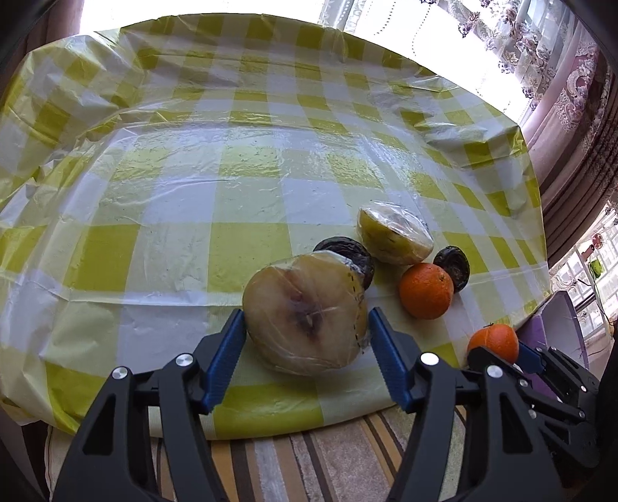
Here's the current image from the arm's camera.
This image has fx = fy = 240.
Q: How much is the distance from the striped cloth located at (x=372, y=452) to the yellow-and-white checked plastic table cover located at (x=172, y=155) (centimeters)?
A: around 28.7 centimeters
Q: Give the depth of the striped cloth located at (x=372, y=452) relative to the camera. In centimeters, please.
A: around 9.2 centimeters
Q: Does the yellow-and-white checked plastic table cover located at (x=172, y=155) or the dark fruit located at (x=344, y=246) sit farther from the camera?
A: the yellow-and-white checked plastic table cover
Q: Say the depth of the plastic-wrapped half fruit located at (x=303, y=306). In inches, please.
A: around 4.4 inches
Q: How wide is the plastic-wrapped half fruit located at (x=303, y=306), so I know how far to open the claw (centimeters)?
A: around 5.9 centimeters
